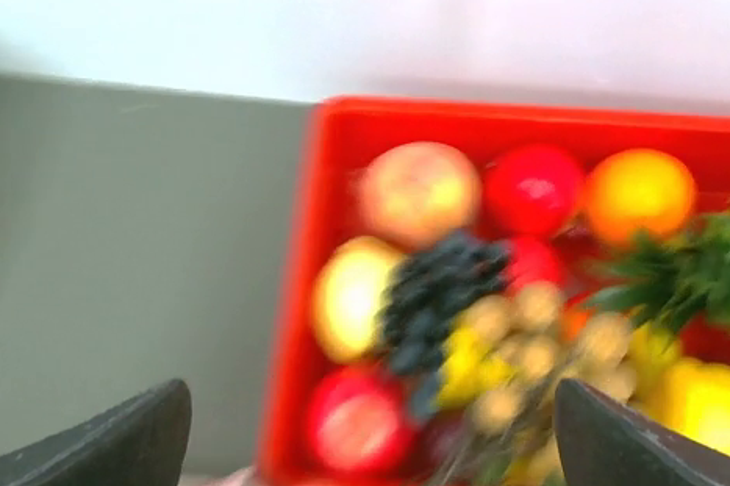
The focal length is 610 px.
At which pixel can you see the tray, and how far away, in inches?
(510, 111), 17.6in
